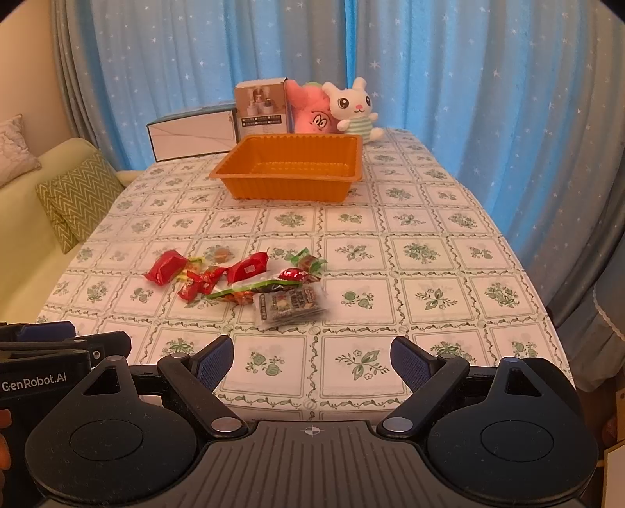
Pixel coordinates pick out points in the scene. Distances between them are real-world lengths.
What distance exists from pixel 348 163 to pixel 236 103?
14.02 inches

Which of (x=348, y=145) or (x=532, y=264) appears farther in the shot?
(x=532, y=264)

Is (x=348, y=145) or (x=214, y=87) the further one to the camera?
(x=214, y=87)

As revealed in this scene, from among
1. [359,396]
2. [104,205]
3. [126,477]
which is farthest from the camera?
[104,205]

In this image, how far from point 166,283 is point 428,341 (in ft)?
1.180

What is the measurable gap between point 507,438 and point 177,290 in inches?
16.12

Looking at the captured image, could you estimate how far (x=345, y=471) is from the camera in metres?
0.044

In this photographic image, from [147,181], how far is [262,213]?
39.7 cm

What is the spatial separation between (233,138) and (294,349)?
0.641 metres

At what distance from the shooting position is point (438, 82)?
756 mm

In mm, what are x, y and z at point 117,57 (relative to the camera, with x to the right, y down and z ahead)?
(-934, -1023, 882)

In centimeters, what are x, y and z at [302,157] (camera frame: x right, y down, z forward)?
(-2.1, -25.9, 63.7)

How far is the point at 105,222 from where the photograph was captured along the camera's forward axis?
533 mm

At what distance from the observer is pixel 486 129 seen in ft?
2.553

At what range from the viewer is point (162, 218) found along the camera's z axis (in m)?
0.526

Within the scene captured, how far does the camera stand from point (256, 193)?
532mm

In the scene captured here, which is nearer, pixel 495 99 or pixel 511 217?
pixel 495 99

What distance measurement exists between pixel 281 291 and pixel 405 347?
239 mm

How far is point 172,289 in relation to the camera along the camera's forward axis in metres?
0.384

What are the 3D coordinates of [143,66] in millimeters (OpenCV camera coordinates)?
(-761, -924, 916)

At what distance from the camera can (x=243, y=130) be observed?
2.401 feet

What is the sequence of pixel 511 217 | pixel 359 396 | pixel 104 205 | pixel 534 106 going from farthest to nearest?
pixel 104 205 → pixel 511 217 → pixel 534 106 → pixel 359 396

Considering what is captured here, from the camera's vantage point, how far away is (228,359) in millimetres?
123
